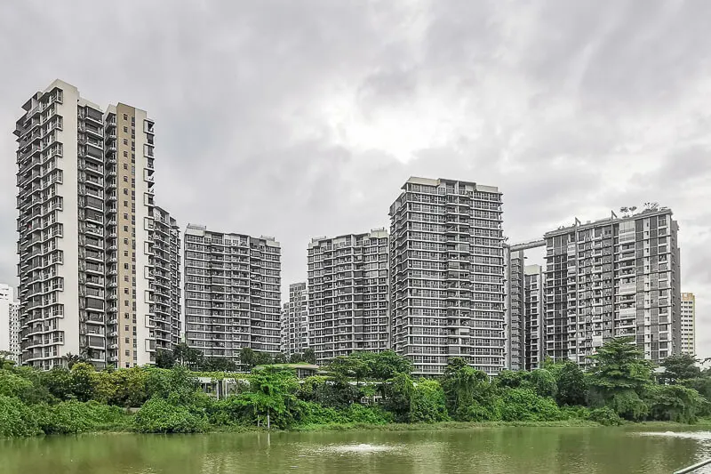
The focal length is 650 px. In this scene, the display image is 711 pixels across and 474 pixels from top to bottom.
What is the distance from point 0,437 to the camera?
3766 centimetres

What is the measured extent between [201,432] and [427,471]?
2267cm

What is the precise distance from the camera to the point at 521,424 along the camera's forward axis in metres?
54.7

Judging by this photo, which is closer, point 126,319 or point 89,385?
point 89,385

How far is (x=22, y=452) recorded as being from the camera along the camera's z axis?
31.6 meters

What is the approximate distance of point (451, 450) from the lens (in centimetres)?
3441

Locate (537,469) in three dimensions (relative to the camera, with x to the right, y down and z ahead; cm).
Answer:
(740, 948, 2664)

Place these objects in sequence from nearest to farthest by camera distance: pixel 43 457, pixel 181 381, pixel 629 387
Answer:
pixel 43 457 → pixel 181 381 → pixel 629 387

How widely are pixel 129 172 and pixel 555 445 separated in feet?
165

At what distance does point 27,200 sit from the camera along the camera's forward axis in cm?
6806

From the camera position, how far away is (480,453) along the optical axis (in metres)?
33.1

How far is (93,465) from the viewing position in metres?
27.5

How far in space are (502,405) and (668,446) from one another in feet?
67.2

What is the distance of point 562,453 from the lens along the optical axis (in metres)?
33.3

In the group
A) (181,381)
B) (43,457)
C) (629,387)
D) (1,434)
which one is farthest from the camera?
(629,387)

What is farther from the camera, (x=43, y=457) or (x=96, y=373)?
(x=96, y=373)

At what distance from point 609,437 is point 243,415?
2488 cm

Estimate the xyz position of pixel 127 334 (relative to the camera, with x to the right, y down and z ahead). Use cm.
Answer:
(-2276, 976, 6531)

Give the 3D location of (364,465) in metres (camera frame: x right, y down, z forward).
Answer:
(0.40, 9.82, 28.12)

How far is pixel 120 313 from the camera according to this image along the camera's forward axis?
65125 millimetres

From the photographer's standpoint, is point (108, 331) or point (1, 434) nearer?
point (1, 434)

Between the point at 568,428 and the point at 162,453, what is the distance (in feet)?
112

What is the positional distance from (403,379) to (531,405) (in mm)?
13209
